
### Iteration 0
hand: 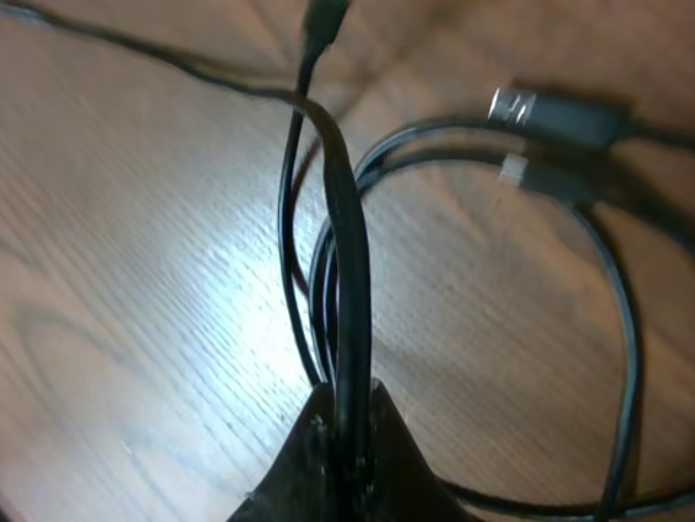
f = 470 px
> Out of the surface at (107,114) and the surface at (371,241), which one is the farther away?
The surface at (107,114)
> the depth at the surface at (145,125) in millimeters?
225 millimeters
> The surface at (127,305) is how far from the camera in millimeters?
253 millimeters

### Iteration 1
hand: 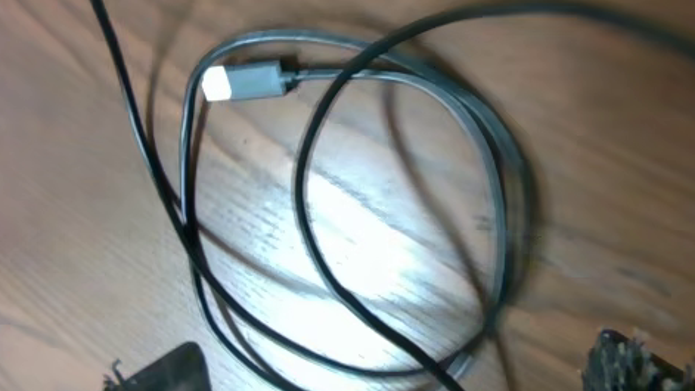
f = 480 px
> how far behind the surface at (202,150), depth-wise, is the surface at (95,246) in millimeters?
49 millimeters
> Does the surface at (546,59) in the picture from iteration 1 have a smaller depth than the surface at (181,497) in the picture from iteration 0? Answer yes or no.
Yes
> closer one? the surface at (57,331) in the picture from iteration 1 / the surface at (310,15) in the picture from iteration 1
The surface at (310,15) in the picture from iteration 1

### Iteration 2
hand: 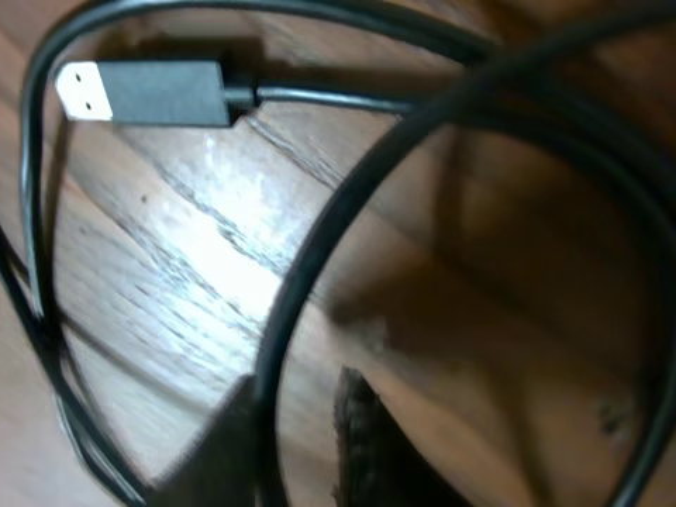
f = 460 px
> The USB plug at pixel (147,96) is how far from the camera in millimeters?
88 millimeters
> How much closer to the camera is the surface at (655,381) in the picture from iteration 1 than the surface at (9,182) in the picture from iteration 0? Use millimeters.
191 millimeters
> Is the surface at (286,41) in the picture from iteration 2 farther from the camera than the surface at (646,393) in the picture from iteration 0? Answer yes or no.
No
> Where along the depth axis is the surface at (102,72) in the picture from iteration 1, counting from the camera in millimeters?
249 millimeters
